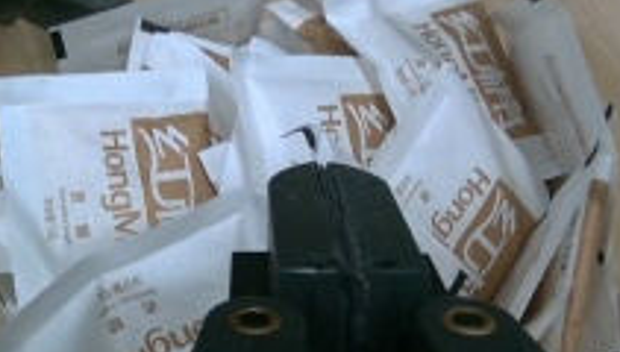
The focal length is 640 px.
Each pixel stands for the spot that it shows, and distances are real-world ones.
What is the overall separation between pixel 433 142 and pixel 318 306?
81 mm

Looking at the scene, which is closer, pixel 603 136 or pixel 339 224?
pixel 339 224

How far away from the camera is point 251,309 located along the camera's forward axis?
75 mm

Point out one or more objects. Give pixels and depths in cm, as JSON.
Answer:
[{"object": "sachets", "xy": [101, 159], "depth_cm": 14.1}]

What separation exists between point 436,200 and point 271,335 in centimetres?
9.0

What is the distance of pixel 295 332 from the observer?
0.233 ft

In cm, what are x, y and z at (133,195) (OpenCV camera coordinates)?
(-4.0, 0.4, 14.1)

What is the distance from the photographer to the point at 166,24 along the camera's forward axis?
177mm

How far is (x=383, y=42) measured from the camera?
172 mm

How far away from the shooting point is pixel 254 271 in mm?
94

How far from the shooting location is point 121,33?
0.169 metres

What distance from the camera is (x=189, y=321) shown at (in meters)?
0.125

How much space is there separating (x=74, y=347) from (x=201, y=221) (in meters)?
0.032

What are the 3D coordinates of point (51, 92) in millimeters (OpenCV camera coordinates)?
(-60, -19, 143)

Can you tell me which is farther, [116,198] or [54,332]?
[116,198]

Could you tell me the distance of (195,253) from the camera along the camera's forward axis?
0.122 metres

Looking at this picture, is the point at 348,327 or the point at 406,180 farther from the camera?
the point at 406,180
